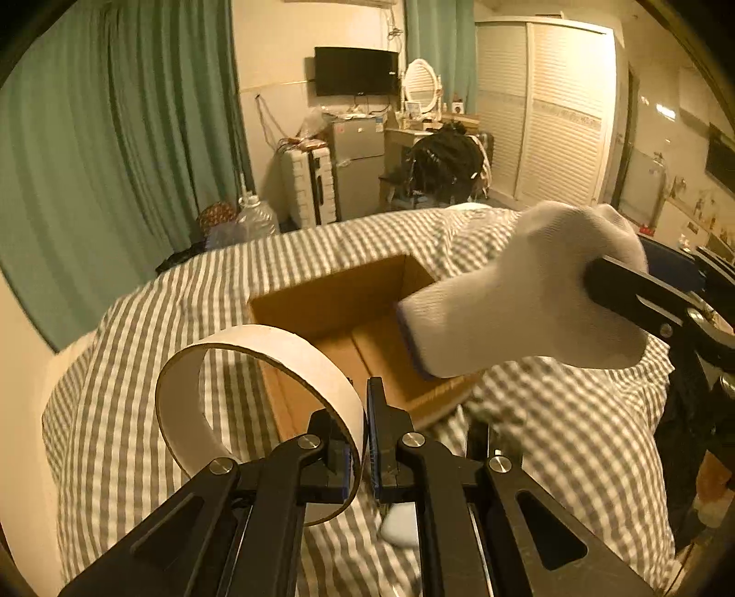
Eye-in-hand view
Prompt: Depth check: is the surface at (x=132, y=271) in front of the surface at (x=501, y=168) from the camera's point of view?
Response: yes

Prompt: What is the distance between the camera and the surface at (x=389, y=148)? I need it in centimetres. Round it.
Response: roughly 192 centimeters

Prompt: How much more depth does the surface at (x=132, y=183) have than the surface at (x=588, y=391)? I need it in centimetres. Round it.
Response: roughly 115 centimeters

